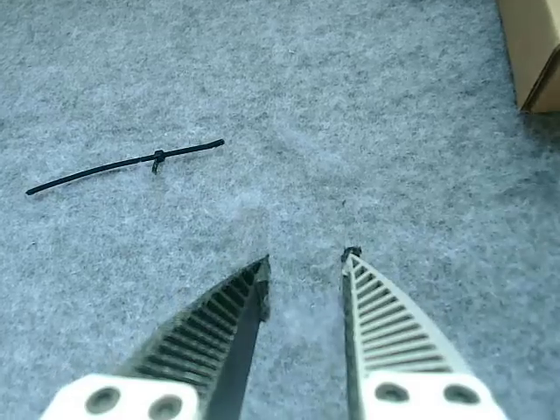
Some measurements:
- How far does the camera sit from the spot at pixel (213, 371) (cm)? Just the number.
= 9
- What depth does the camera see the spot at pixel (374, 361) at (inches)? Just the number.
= 3
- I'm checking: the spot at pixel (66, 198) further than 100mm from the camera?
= Yes.
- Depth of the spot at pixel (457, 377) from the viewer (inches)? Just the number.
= 3
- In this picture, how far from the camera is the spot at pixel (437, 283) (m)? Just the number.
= 0.15
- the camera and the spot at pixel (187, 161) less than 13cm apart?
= No.
